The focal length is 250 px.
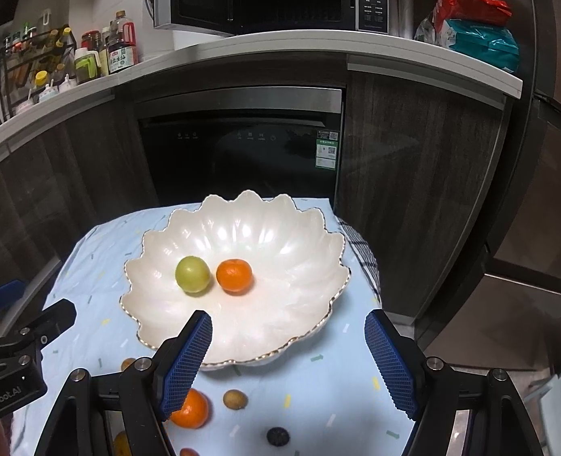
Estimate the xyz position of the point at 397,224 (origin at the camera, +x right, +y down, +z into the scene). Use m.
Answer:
(0.266, -0.010, 0.528)

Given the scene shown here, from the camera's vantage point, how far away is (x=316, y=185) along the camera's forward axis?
55.1cm

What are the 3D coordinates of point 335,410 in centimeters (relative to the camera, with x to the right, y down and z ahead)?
(5.4, 18.0, 19.6)

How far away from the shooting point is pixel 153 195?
77.9 cm

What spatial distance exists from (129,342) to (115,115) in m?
0.65

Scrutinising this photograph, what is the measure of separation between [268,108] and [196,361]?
49.6cm

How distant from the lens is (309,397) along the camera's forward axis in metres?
0.21

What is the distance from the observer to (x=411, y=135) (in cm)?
40.5

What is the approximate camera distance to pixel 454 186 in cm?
41.9

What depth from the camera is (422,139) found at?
1.307 ft

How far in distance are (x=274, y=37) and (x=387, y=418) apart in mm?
578

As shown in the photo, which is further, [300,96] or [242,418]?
[300,96]

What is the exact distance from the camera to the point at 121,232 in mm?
443

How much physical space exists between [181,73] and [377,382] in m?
0.70

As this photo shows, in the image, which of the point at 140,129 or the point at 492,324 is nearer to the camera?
the point at 492,324

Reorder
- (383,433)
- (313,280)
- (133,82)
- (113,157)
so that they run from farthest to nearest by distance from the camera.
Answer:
1. (113,157)
2. (133,82)
3. (313,280)
4. (383,433)

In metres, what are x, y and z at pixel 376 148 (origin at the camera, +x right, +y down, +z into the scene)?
(0.187, -0.159, 0.451)

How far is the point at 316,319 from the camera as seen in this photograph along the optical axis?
0.23 meters

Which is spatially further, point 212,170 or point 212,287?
point 212,170

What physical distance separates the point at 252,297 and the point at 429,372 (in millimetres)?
271

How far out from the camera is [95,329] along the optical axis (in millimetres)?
268

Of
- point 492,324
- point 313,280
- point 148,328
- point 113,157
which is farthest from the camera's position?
point 113,157

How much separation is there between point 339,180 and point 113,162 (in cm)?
64.7
